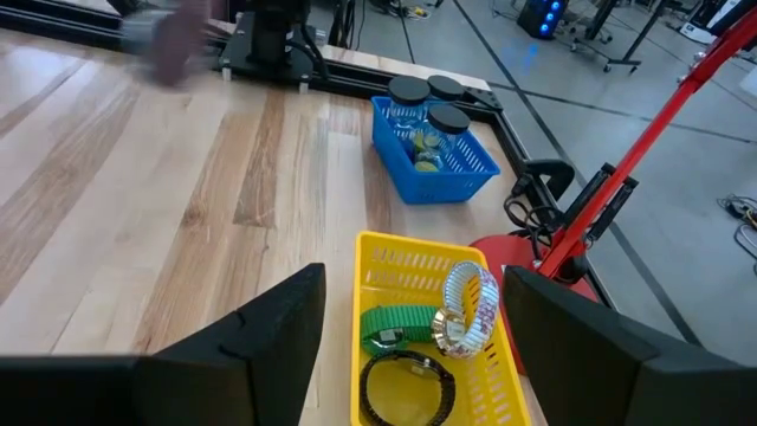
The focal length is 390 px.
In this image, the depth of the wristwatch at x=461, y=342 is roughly eleven inches.
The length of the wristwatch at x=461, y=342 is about three inches.
